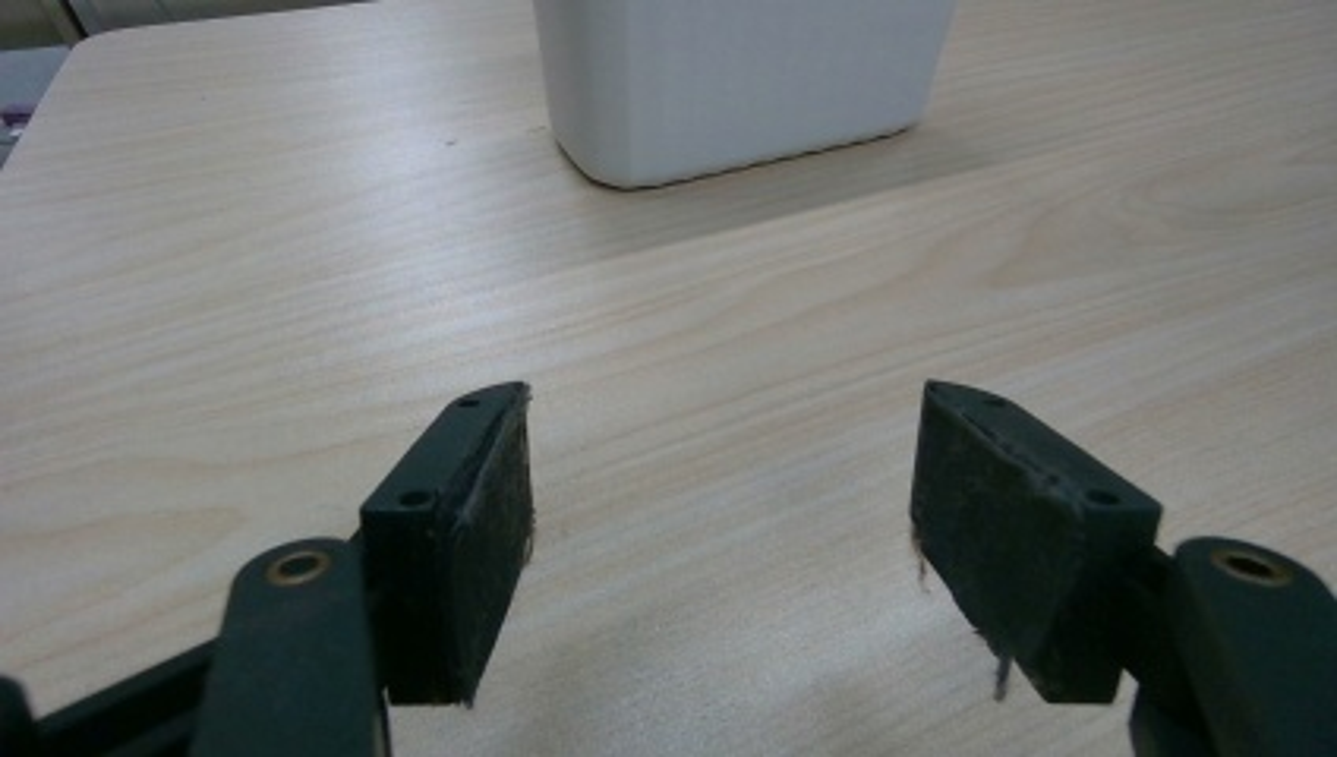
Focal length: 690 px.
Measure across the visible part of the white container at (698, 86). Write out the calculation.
True size ≈ 13.8 cm
Opposite edges: (550, 94), (925, 94)
Apparent size = 925 - 550 = 375 px
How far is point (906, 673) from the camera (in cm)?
11.8
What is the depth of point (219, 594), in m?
0.126
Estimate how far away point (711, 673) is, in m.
0.117
